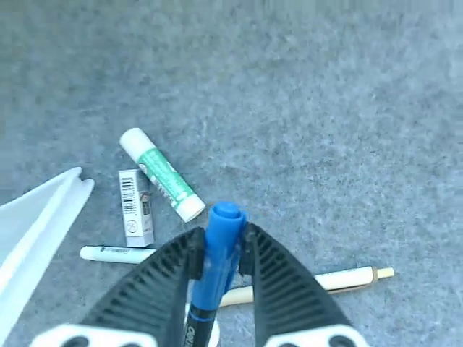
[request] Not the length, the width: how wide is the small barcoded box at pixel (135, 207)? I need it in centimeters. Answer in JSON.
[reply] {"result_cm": 2.1}
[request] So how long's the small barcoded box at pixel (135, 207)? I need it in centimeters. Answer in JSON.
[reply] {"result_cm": 6.0}
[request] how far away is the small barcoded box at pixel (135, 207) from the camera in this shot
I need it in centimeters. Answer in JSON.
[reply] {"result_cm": 25.3}
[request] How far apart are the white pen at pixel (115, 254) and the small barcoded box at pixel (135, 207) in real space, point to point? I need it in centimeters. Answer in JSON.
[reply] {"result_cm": 4.8}
